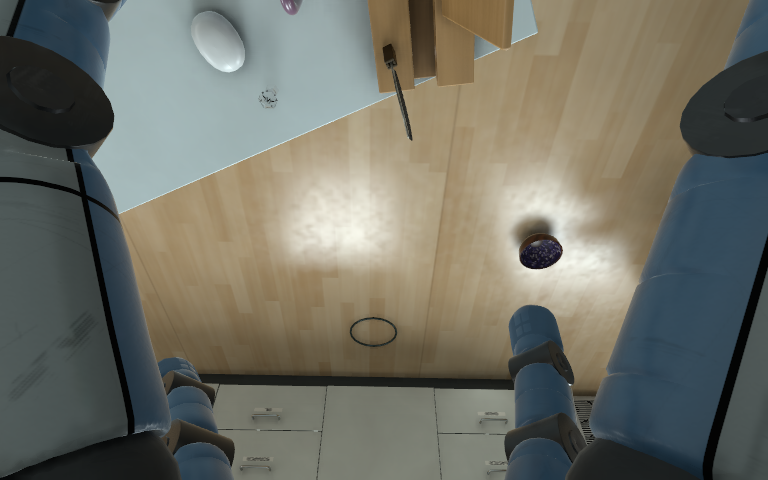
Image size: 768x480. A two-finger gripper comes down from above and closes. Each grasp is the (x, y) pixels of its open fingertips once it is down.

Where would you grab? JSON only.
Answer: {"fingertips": [[196, 51], [247, 26]]}

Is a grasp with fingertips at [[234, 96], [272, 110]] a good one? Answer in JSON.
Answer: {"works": false, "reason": "slips"}

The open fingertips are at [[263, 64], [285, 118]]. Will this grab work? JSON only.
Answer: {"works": true}

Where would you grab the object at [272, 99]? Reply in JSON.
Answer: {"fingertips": [[254, 83], [288, 100]]}

